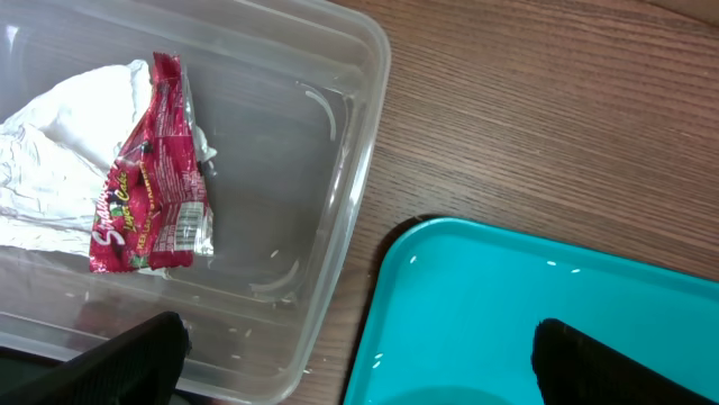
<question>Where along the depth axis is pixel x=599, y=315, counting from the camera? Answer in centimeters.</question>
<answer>27.6 cm, roughly.</answer>
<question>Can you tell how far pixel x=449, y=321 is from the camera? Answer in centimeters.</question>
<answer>Depth: 27.2 cm.</answer>
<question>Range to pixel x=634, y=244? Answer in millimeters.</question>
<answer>The camera is 278 mm from pixel x=634, y=244.</answer>
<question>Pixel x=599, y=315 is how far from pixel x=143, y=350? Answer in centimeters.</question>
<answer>The distance is about 30.8 cm.</answer>
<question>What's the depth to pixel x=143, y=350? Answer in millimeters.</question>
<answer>Roughly 77 mm.</answer>
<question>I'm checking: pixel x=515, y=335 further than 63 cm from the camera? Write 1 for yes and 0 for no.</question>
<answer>0</answer>
